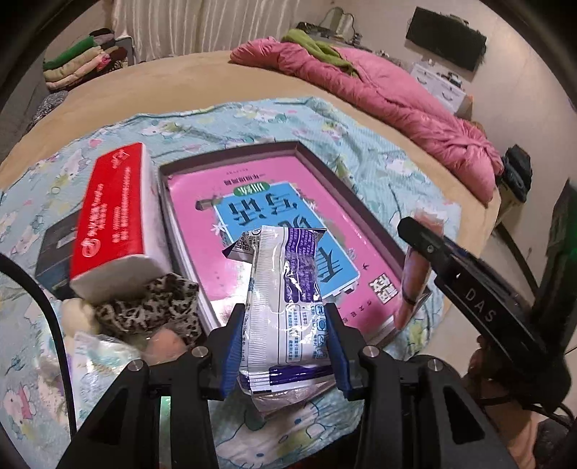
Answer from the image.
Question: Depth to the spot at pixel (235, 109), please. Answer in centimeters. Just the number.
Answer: 43.8

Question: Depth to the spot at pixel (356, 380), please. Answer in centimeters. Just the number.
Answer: 6.4

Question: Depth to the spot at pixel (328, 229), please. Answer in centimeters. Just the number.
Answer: 27.4

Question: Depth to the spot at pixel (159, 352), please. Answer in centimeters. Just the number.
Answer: 12.9

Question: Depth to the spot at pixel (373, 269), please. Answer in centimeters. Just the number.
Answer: 25.5

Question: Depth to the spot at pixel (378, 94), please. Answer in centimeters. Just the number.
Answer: 58.1

